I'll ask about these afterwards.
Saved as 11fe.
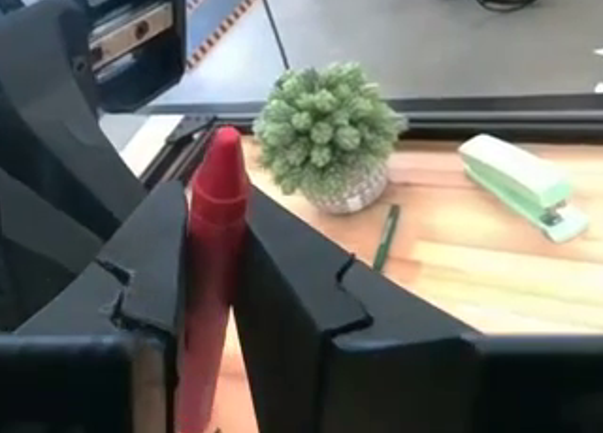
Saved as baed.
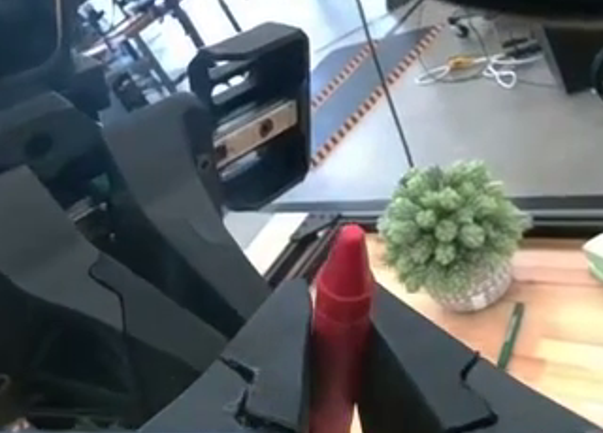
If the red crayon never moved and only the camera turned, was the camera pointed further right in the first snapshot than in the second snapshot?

yes

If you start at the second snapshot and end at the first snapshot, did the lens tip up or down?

down

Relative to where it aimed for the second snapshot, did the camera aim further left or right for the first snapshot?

right

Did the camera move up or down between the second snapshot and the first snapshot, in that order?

down

